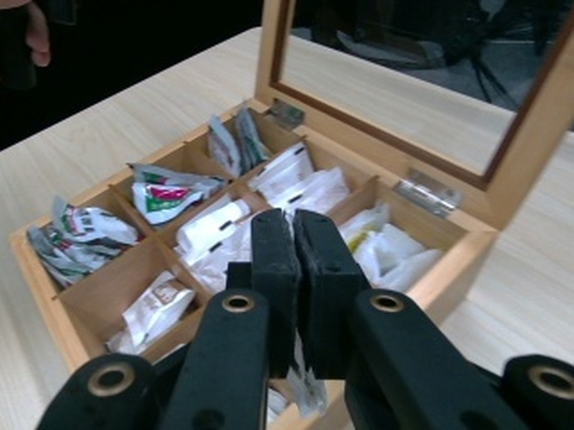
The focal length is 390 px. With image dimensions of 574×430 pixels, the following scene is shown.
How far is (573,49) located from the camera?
7.39 inches

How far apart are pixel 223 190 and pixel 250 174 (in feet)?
0.08

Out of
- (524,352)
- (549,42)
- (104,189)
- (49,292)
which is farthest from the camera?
(104,189)

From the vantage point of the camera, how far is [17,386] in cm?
26.3

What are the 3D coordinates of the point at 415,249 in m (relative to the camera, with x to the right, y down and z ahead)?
(0.082, 0.023, 0.259)

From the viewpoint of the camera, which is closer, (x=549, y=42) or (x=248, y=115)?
(x=549, y=42)

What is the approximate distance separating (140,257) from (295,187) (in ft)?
0.39

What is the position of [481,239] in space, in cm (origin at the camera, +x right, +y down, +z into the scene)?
(11.0, 1.4, 23.0)

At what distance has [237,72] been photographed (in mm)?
542

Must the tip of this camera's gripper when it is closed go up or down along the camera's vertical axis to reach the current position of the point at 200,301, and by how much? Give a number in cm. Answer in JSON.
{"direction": "down", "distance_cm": 4.5}

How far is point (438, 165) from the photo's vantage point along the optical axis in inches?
9.90

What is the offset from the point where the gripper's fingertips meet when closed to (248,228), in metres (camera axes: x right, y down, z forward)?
(-0.026, 0.003, 0.150)

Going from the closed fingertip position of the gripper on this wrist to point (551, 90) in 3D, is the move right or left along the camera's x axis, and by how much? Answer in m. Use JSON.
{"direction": "right", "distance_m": 0.128}

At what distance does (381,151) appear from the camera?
27.6cm

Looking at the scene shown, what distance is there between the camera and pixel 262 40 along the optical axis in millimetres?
325

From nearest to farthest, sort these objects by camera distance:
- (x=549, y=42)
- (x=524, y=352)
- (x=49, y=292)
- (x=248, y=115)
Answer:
(x=549, y=42) → (x=49, y=292) → (x=524, y=352) → (x=248, y=115)

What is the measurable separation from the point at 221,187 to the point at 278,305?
207 millimetres

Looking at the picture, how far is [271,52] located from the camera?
0.32m

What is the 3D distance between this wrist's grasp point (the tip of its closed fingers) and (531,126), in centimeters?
16.5

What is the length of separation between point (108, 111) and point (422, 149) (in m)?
0.42

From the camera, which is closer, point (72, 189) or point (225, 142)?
point (225, 142)

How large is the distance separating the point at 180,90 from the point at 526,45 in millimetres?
422

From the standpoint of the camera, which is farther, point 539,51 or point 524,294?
point 524,294

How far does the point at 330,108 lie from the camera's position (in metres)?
0.30

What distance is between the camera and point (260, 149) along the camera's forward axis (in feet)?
0.97

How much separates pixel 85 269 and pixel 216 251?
84 millimetres

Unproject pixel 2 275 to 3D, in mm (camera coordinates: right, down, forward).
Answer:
(-258, 55, 332)
